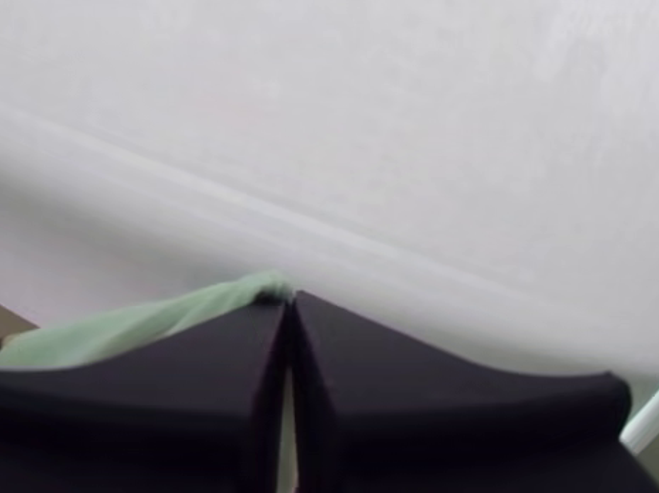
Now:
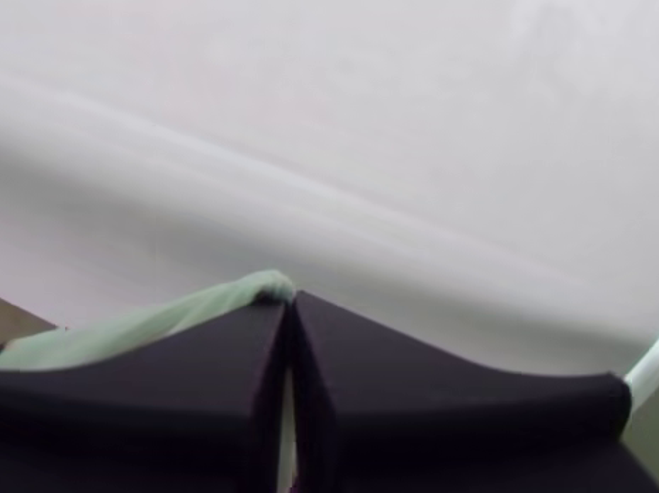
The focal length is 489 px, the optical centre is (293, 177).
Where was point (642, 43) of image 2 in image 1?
[650, 96]
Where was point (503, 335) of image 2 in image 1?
[523, 370]
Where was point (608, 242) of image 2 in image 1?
[621, 282]
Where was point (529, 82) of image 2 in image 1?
[543, 140]
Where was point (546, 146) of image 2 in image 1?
[560, 197]
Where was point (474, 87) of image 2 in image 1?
[492, 146]
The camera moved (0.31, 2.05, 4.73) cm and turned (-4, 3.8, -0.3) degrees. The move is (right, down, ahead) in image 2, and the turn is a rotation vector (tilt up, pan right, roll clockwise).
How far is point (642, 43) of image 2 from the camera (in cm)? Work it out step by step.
In image 1: (650, 96)
Lens distortion: too large to triangulate
Estimated depth ≈ 38.1 cm
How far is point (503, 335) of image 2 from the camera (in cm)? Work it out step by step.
In image 1: (523, 370)
Lens distortion: too large to triangulate
Estimated depth ≈ 54.4 cm
